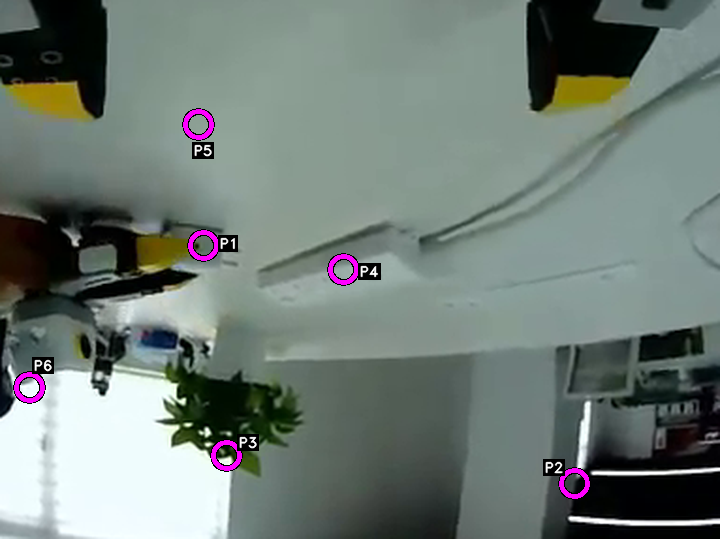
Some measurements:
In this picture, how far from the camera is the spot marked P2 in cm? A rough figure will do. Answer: 269
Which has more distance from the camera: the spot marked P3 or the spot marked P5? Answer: spot marked P3
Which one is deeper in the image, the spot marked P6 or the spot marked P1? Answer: spot marked P6
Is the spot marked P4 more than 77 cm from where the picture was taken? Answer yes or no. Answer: no
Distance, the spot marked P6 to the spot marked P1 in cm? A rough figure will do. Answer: 219
